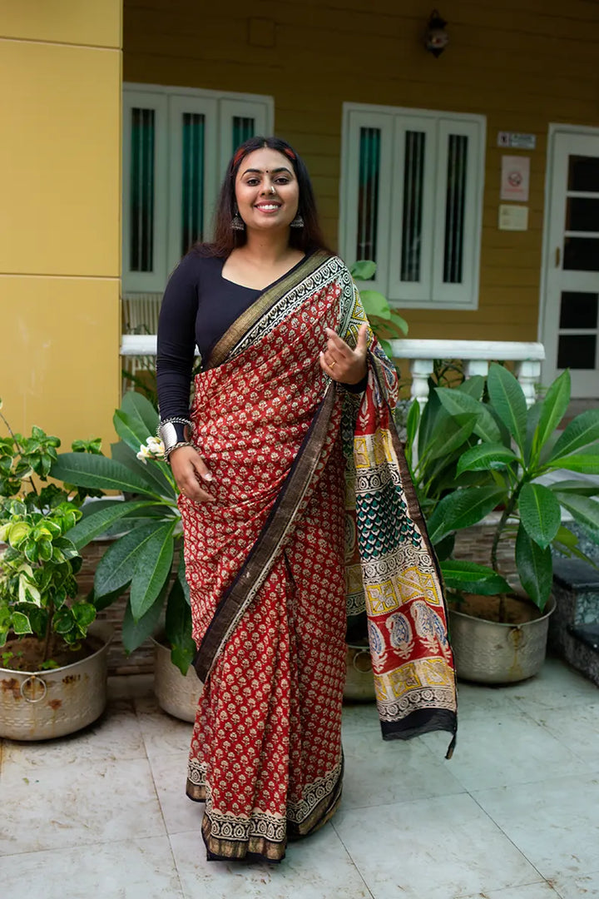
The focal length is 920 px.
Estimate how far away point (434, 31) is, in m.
5.812
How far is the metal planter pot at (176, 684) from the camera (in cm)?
284.0
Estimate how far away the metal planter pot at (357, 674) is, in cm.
302.1
